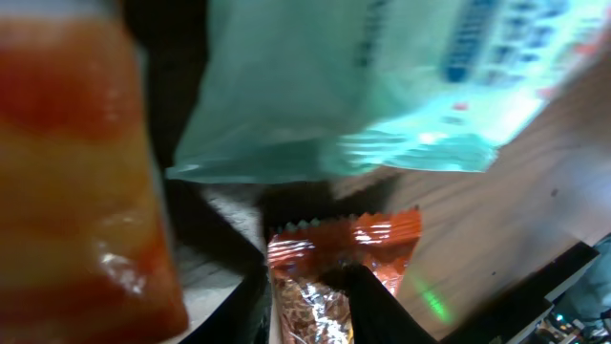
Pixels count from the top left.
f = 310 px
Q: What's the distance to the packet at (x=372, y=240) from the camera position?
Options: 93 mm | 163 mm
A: 93 mm
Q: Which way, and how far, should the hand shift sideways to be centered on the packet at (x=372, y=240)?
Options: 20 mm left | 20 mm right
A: 20 mm right
